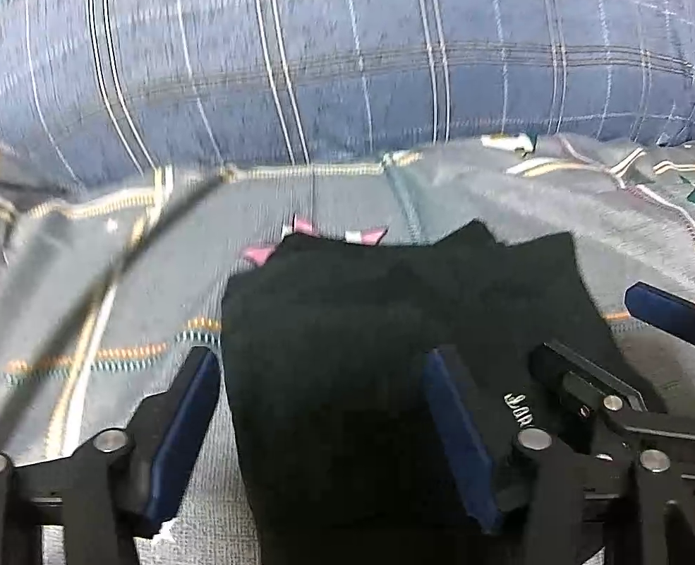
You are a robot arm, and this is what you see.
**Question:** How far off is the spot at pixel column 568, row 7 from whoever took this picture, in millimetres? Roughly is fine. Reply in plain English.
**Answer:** The photo places the spot at pixel column 568, row 7 at a depth of 377 mm.

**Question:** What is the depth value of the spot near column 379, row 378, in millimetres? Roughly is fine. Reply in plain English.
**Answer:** Looking through the camera, the spot near column 379, row 378 is about 165 mm away.

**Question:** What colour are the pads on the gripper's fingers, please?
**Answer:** Dark blue

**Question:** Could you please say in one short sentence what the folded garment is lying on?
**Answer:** It is lying on a grey patterned fabric.

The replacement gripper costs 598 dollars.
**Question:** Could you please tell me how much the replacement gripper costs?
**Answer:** 598 dollars

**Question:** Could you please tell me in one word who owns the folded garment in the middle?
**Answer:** Unknown

